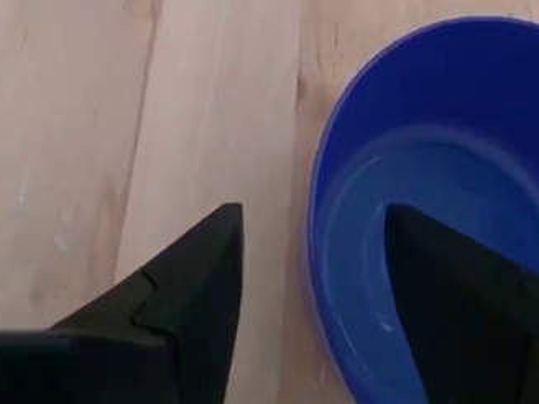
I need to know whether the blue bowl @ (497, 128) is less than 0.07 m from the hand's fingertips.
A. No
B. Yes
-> A.
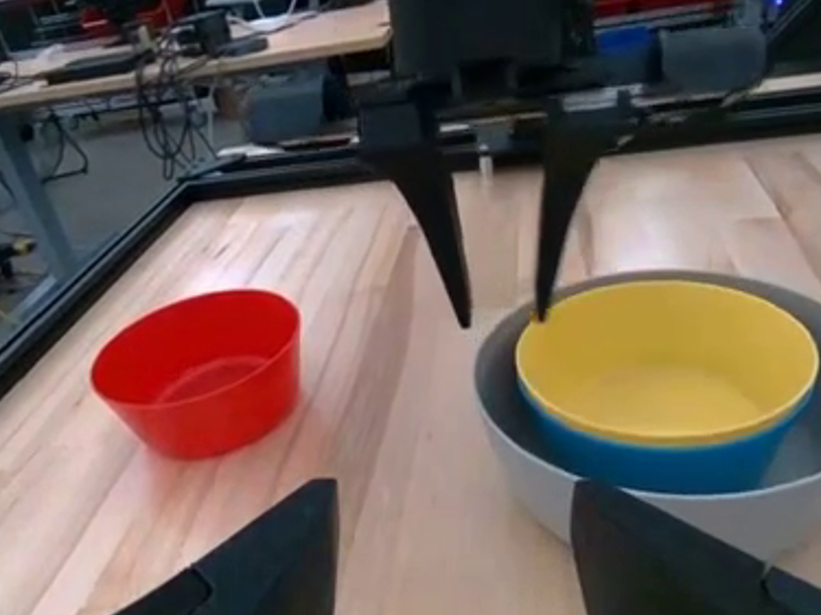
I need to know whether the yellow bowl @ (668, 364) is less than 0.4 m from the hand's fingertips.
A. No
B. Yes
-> B.
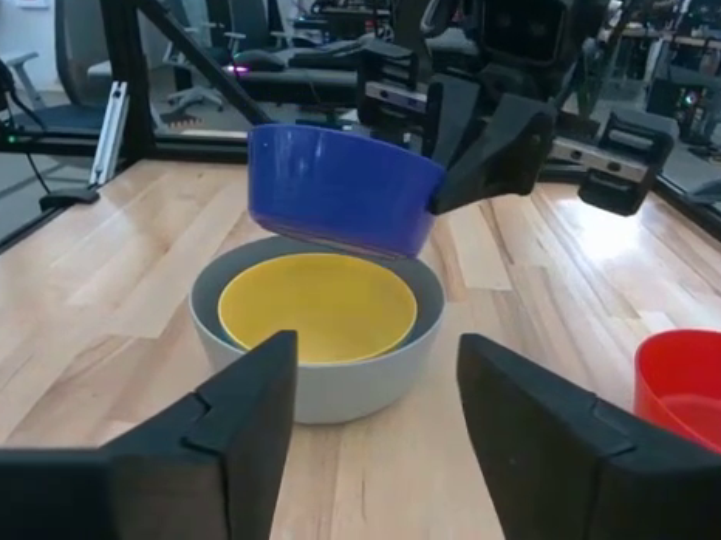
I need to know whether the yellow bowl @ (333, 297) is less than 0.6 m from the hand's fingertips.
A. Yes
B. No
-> A.
